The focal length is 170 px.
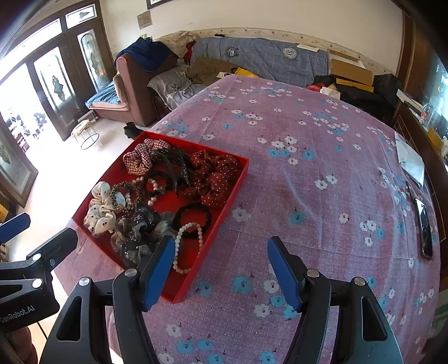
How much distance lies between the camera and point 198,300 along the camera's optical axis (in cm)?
18.7

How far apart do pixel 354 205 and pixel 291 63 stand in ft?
4.865

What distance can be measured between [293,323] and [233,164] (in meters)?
0.251

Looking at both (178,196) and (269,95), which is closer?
(178,196)

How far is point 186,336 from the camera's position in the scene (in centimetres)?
15.7

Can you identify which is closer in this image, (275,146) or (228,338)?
(228,338)

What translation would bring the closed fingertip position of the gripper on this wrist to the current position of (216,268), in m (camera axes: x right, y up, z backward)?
(-0.008, -0.063, -0.082)

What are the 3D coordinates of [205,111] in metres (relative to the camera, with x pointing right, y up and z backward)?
(-0.043, 0.219, -0.429)

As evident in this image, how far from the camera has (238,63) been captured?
1303 mm

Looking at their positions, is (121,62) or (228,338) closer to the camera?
(228,338)

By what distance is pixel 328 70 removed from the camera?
3.159ft

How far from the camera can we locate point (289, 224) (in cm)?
24.1

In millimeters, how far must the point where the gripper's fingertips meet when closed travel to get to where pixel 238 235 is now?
112

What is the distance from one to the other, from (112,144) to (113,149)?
4.85 inches

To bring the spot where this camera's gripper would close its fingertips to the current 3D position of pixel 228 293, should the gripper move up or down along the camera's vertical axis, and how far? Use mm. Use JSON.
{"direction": "down", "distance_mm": 91}

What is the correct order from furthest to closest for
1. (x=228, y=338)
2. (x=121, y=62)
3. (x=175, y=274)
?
1. (x=121, y=62)
2. (x=175, y=274)
3. (x=228, y=338)

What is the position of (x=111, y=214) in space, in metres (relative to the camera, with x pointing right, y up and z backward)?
(-0.177, -0.034, -0.235)

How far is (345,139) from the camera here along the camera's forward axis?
35.0 cm

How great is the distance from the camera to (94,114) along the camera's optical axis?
2.096 m

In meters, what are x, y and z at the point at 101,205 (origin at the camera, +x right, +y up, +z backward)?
(-0.208, -0.021, -0.245)

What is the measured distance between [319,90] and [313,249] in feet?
3.989

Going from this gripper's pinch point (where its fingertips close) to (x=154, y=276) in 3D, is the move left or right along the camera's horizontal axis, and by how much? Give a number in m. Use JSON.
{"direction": "left", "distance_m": 0.036}

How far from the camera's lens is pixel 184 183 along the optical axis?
0.851ft

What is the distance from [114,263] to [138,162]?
18.5cm

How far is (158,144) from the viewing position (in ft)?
0.999

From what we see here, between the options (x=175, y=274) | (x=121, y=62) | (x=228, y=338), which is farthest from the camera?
(x=121, y=62)

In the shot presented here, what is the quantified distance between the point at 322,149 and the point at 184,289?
0.378 meters
